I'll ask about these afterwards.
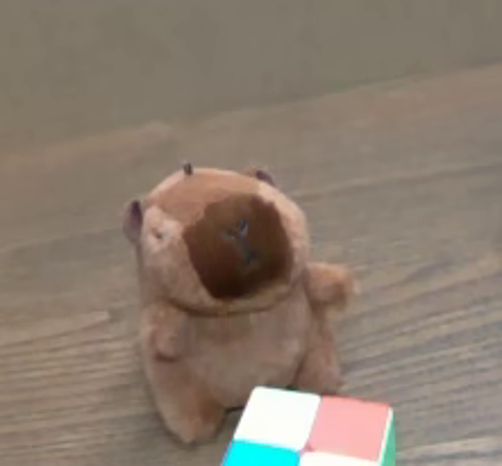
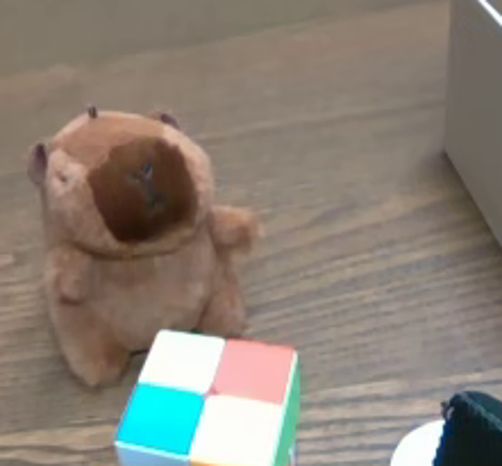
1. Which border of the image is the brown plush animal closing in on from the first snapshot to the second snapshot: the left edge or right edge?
Left edge
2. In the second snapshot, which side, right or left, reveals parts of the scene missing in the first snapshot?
Right
